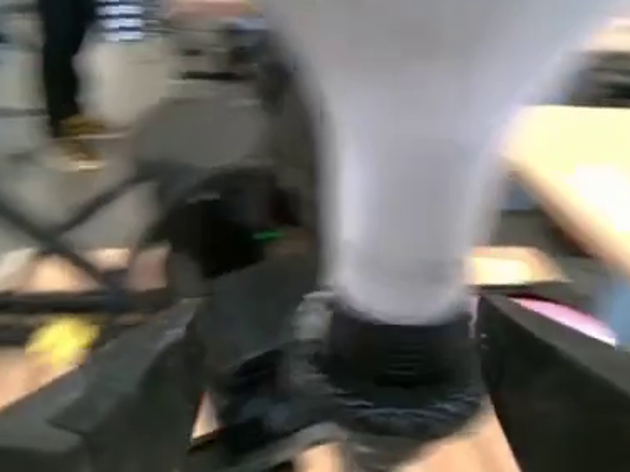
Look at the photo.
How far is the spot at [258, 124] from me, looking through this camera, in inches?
8.4 inches
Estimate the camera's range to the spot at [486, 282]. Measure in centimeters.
73.6 centimeters
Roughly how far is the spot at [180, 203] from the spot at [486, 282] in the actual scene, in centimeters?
59.5 centimeters
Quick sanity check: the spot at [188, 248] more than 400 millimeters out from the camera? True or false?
false
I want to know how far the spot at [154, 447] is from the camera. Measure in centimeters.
7.6 centimeters
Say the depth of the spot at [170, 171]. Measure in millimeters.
205 millimeters
